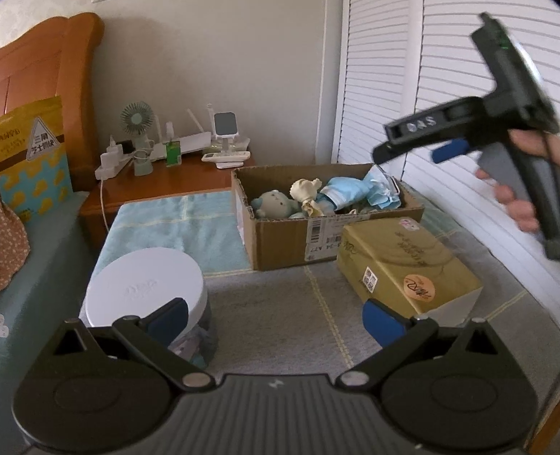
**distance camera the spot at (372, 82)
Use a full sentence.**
Relative to the camera, the spot at (372, 82) sits at a depth of 677 mm.

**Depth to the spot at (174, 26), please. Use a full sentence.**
Measured from the camera, the spot at (174, 26) is 667 mm away.

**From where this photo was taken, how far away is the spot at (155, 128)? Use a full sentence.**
The spot at (155, 128) has a depth from the camera of 831 mm.

